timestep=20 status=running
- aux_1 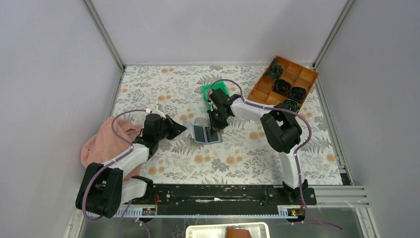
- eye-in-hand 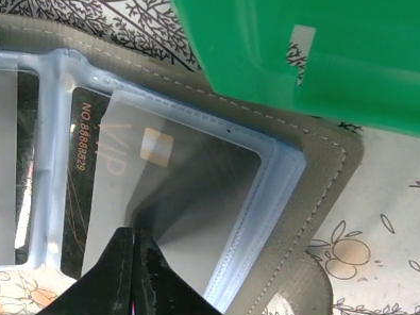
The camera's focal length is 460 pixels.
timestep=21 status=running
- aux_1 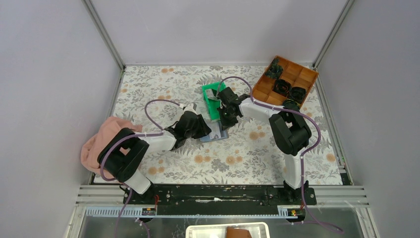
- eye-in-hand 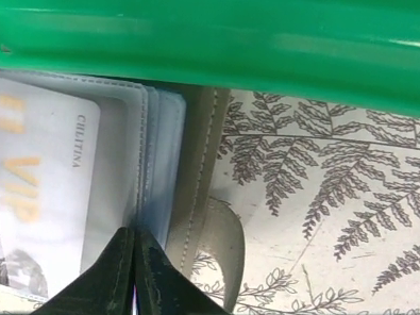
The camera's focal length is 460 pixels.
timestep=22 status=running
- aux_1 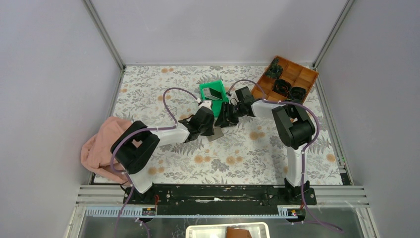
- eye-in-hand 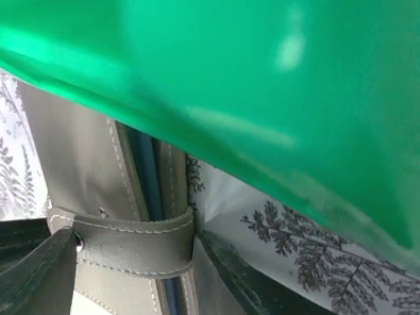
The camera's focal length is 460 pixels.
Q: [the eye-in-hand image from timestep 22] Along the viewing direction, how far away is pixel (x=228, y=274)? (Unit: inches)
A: roughly 4.1 in
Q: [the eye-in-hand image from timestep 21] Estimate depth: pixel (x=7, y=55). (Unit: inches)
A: roughly 3.6 in
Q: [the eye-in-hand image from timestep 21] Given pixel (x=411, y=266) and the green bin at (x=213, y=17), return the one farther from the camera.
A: pixel (x=411, y=266)
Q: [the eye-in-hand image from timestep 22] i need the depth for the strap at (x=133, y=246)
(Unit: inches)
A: roughly 5.3 in
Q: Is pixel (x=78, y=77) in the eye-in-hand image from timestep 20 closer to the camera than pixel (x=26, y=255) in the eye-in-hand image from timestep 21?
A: yes
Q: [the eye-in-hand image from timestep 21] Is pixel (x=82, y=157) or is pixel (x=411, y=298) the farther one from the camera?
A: pixel (x=411, y=298)
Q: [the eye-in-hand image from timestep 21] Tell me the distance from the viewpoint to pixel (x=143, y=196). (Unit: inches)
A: roughly 5.5 in
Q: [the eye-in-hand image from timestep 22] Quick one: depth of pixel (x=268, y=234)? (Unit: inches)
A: roughly 5.2 in
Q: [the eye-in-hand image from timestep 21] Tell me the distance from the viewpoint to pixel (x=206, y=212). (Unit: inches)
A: roughly 5.8 in
